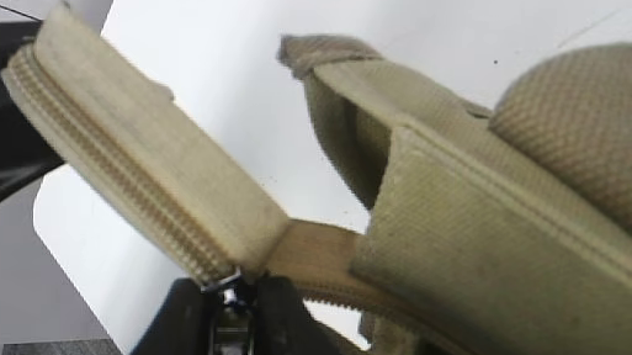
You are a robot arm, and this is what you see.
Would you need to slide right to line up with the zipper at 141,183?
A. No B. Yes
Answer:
A.
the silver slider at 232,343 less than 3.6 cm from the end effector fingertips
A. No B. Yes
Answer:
B.
